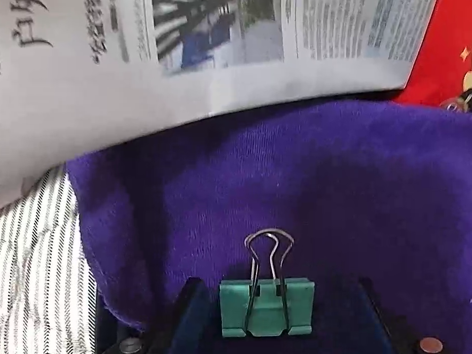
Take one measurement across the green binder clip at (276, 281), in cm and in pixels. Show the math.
True size ≈ 3.9 cm
Opposite edges: (220, 283), (311, 281)
Apparent size = √((311 - 220)² + (283 - 281)²) = 91 px
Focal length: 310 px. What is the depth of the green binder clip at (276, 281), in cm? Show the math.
Depth = focal length · true size / apparent size = 310 · 3.9 / 91 = 13.3 cm
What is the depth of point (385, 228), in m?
0.173
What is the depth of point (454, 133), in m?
0.198
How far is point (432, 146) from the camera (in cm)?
20.1
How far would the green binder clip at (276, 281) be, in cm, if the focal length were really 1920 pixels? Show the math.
Depth = focal length · true size / apparent size = 1920 · 3.9 / 91 = 82.3 cm
